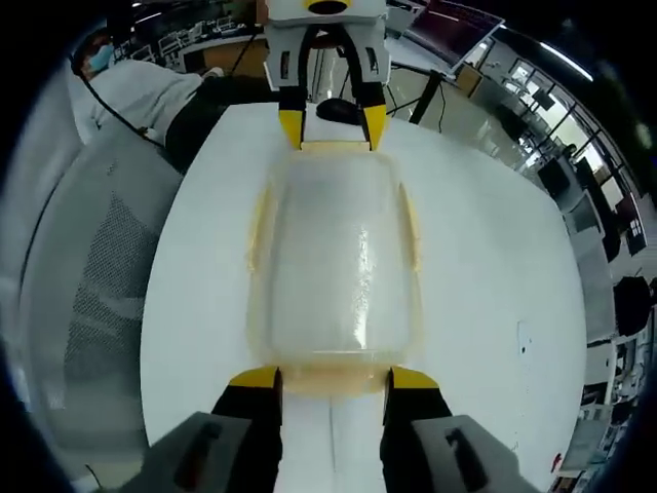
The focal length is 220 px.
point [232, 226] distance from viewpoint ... 24.9 cm
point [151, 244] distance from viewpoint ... 22.9 cm
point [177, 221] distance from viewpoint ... 23.9 cm
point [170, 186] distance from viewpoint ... 25.0 cm
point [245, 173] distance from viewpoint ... 28.1 cm
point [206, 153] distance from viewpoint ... 28.8 cm
